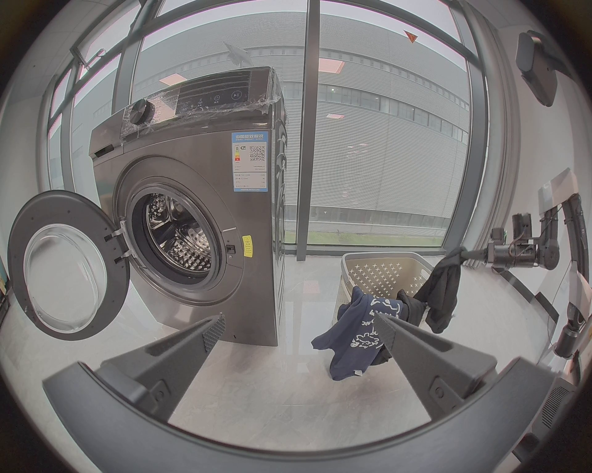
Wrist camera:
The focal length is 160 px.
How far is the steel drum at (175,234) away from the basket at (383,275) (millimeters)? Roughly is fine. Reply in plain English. The distance separating the steel drum at (175,234) and the basket at (383,275) is roughly 960 mm.
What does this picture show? A wide-angle view past a gripper's two jaws shows an open front-loading washing machine beside a laundry basket with dark clothes, in front of large windows.
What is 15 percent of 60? 15 percent of 60 is 9.
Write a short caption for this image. Robot gripper facing laundry and a washer
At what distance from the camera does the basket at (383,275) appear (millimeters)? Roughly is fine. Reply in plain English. In camera coordinates, the basket at (383,275) has a depth of 631 mm.
